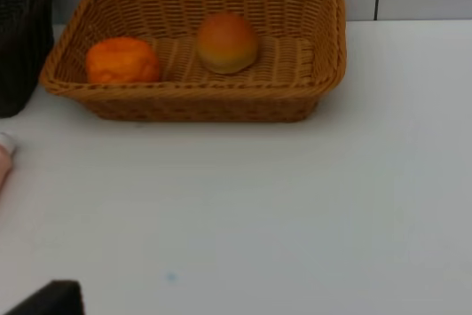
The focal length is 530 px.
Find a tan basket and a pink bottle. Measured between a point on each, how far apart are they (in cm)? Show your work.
Tan basket: at (296, 18), depth ≈ 61.9 cm
Pink bottle: at (1, 144), depth ≈ 50.7 cm
Gap in the image plane ≈ 32.0 cm
Depth gap = 61.9 − 50.7 = 11.2 cm
Distance = √(gap in the image plane² + depth gap²) = √(32.0² + 11.2²) = 33.9 cm
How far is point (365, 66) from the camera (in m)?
0.60
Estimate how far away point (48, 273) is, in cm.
44.0
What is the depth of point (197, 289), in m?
0.42
